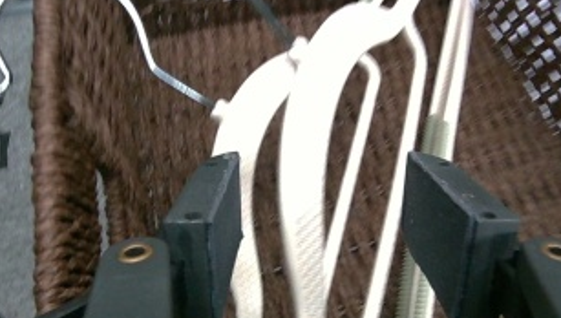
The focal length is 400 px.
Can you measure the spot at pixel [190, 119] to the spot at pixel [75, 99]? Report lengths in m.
0.112 m

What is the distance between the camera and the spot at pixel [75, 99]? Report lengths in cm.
12.6 cm

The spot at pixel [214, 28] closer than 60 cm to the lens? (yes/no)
Yes

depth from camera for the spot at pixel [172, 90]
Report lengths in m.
0.246 m

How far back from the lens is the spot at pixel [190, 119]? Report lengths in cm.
23.8 cm

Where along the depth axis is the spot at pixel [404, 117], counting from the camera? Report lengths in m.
0.247 m

